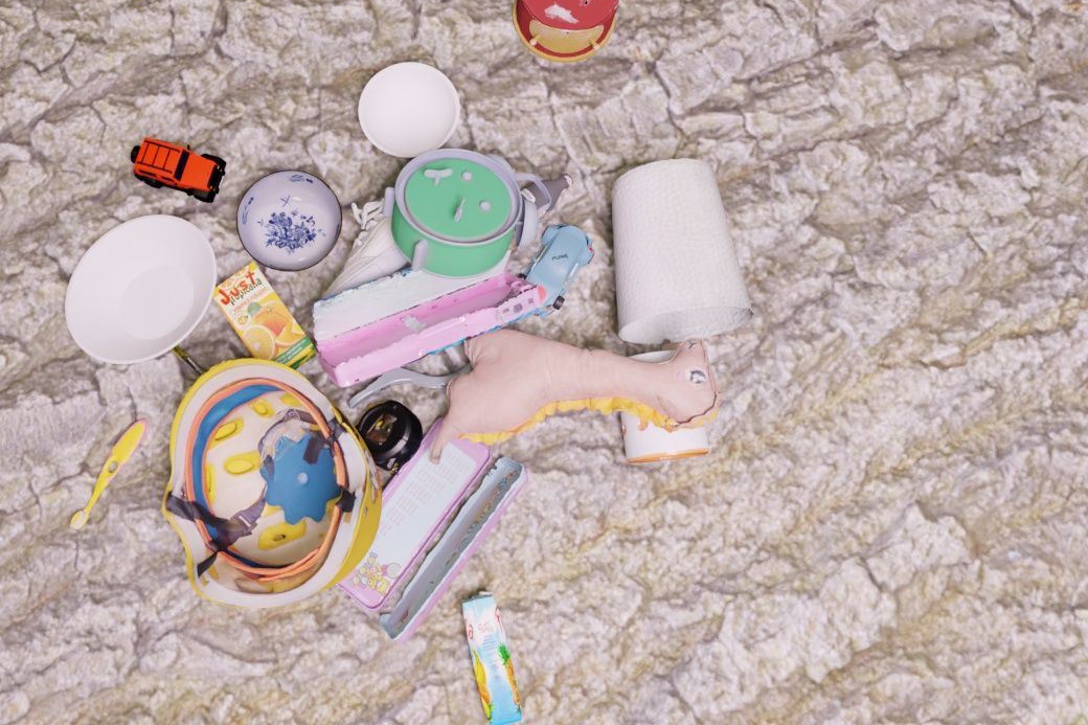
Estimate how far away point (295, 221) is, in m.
1.02
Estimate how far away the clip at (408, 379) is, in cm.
102.7
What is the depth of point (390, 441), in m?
0.98
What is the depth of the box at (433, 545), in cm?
97.9
